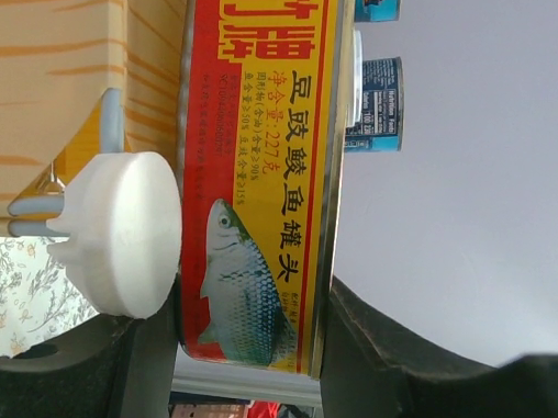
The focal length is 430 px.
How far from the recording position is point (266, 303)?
110 mm

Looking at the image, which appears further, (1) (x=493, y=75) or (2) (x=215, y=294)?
(1) (x=493, y=75)

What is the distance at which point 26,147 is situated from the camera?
96 millimetres

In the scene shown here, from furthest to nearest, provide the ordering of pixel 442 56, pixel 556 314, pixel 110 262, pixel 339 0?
pixel 556 314, pixel 442 56, pixel 339 0, pixel 110 262

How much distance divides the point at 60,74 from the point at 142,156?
2.9 cm

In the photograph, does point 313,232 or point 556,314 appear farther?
point 556,314

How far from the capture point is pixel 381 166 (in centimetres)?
59.8

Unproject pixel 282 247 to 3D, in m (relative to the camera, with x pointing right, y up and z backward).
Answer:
(0.001, -0.010, -0.107)

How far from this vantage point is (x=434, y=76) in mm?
541

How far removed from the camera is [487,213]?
602 mm

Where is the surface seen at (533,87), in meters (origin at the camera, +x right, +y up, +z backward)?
(0.306, 0.147, -0.530)

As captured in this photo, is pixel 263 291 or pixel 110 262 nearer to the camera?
pixel 110 262

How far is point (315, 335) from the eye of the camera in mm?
112

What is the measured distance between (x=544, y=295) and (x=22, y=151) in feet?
2.315

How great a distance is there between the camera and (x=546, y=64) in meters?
0.517

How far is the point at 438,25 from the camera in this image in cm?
51.5

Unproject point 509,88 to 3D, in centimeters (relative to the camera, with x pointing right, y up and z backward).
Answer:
(28.0, 14.7, -53.4)

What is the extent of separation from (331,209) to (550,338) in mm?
687

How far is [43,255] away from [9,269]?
0.059 m

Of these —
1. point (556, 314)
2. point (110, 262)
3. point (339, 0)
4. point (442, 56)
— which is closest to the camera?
point (110, 262)

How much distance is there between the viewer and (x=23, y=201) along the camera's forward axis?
9.6 cm

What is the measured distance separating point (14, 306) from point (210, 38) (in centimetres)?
48.9

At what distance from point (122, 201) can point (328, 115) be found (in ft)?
0.169
